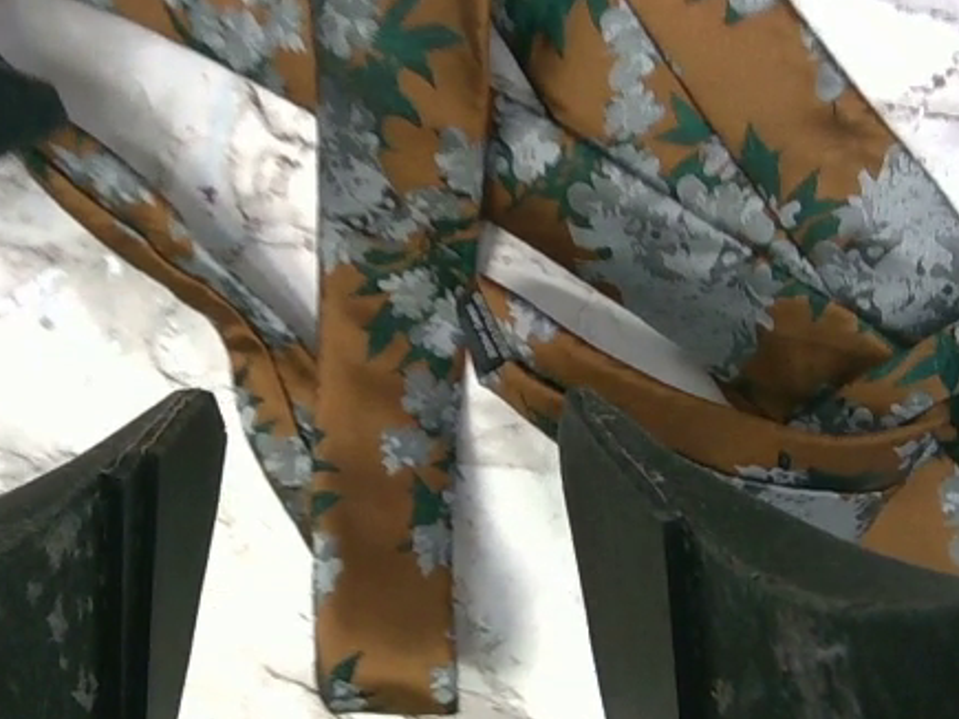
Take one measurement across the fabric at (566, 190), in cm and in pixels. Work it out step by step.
Actual size ≈ 18.0 cm
Opposite edges: (239, 384), (820, 41)
Size in pixels = √((820 − 239)² + (384 − 41)²) = 675 px
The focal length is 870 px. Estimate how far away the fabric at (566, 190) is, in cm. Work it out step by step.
Depth = focal length × actual size ÷ size in pixels = 870 × 18.0 ÷ 675 = 23.2 cm
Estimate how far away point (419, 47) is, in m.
0.195
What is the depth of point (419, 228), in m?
0.222
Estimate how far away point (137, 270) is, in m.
0.283
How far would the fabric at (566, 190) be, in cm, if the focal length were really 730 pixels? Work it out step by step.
Depth = focal length × actual size ÷ size in pixels = 730 × 18.0 ÷ 675 = 19.5 cm
